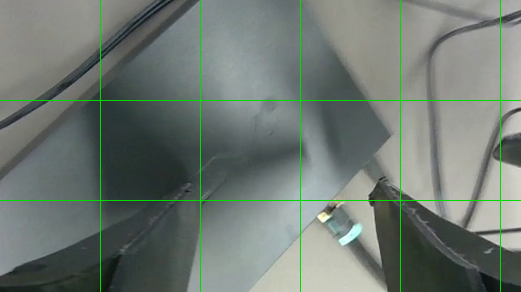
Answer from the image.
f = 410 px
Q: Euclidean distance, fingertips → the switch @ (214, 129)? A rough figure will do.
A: 3 centimetres.
